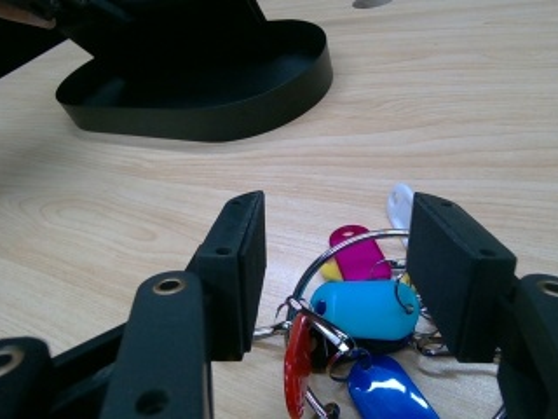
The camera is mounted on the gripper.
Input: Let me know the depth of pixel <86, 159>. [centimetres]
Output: Roughly 33.9 cm
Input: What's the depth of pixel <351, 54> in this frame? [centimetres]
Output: Roughly 34.9 cm
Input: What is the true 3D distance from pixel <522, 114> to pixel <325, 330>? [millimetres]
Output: Roughly 190 mm
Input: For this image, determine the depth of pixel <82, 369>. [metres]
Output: Roughly 0.068 m
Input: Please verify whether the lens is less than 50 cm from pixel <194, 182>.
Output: Yes
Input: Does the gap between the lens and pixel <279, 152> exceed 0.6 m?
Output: No
